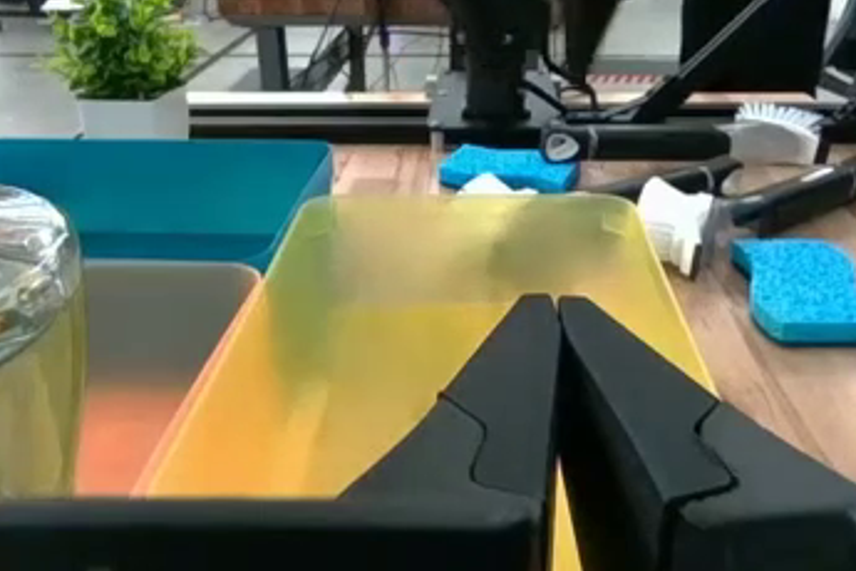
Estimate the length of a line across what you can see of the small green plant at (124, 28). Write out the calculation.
True size ≈ 10.8 cm
Endpoints: (53, 28), (182, 28)
Apparent size = 182 − 53 = 129 px
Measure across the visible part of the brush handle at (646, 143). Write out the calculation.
True size ≈ 17.8 cm
Endpoints: (542, 143), (730, 143)
Apparent size = 730 − 542 = 188 px
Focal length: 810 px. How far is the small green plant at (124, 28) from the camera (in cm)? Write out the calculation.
Depth = focal length × true size ÷ apparent size = 810 × 10.8 ÷ 129 = 67.8 cm
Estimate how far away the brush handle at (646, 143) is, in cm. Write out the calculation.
Depth = focal length × true size ÷ apparent size = 810 × 17.8 ÷ 188 = 76.7 cm
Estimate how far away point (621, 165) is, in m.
0.744
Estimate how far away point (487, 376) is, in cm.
8.0
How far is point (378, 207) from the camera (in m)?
0.467
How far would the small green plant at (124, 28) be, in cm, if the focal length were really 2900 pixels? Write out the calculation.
Depth = focal length × true size ÷ apparent size = 2900 × 10.8 ÷ 129 = 242.8 cm
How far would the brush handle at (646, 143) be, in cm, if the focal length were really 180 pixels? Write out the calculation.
Depth = focal length × true size ÷ apparent size = 180 × 17.8 ÷ 188 = 17.0 cm
